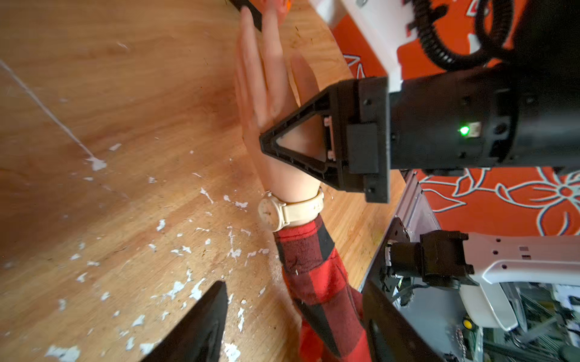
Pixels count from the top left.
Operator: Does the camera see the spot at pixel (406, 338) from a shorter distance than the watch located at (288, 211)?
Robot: yep
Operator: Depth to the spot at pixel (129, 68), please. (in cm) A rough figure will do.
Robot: 22 centimetres
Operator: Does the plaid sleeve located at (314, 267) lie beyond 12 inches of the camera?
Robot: nope
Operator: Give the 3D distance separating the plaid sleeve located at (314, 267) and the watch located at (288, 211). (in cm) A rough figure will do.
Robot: 6 centimetres
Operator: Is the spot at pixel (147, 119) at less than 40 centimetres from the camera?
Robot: yep
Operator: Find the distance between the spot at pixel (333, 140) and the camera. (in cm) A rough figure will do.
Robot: 14 centimetres
